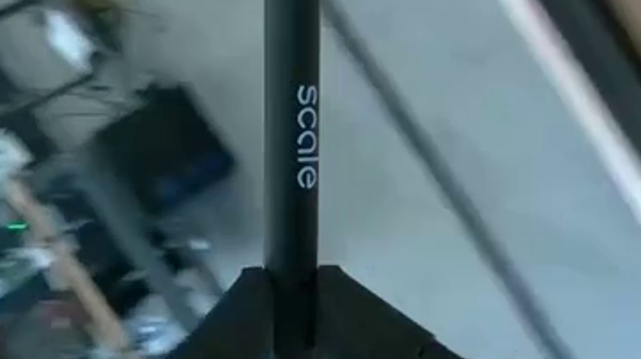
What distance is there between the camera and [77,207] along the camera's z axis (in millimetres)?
2810

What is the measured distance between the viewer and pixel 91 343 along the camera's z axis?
3079 millimetres

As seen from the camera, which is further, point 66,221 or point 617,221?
point 66,221

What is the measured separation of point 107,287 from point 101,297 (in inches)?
2.42

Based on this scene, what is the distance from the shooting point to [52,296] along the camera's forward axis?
10.090ft

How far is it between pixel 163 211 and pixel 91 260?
652 millimetres

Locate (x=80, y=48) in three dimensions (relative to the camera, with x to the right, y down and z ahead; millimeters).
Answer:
(-1282, -702, 2930)

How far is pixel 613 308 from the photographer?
5.279ft

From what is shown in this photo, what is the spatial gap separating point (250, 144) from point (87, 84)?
1.245m

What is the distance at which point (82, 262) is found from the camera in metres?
2.775

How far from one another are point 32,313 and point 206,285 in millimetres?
1018

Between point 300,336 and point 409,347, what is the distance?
0.030 m

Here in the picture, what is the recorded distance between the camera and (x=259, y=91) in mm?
2231

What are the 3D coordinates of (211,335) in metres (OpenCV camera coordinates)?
(-0.014, 0.021, 0.074)

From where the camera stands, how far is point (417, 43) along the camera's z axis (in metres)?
1.569

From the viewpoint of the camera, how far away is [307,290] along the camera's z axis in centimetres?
9.9

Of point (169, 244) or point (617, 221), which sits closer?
point (617, 221)

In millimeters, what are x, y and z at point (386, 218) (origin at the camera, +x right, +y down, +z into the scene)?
(226, 140, 2098)

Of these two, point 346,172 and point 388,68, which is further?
point 346,172

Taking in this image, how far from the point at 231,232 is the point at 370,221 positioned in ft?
3.474

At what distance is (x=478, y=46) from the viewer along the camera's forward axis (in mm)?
1442

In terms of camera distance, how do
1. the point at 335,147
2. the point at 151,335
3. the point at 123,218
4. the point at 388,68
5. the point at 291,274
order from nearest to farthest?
the point at 291,274 → the point at 388,68 → the point at 335,147 → the point at 123,218 → the point at 151,335

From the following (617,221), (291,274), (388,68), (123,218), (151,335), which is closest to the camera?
(291,274)
